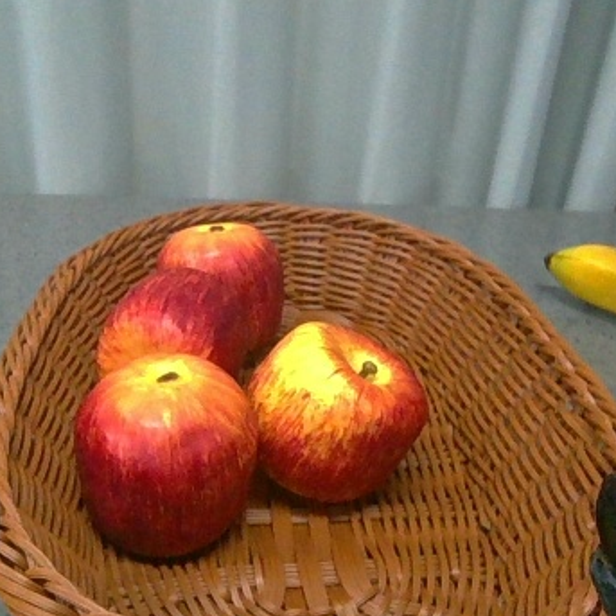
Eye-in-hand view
The gripper needs to line up with the red-and-yellow apple at (167, 426); what side-to-side move does that take, in cm? Format: JSON Count right as positive.
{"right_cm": -2.6}

The red-and-yellow apple at (167, 426) is how far from the camera, in cm? Format: JSON
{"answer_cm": 23.8}

